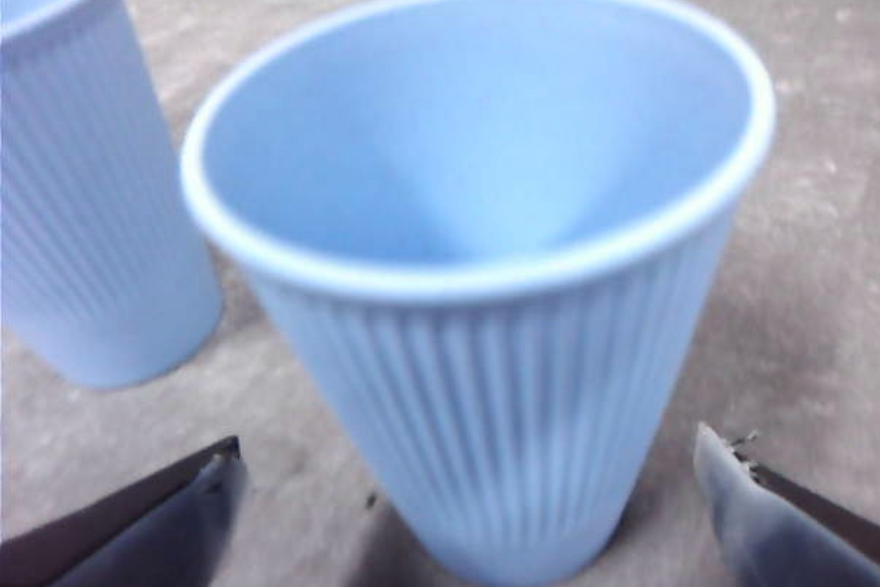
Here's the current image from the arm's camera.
The up/down move of the end effector in its own frame that lines it up with the cup is 48mm up.
The estimated depth of the cup from the camera is 73mm.
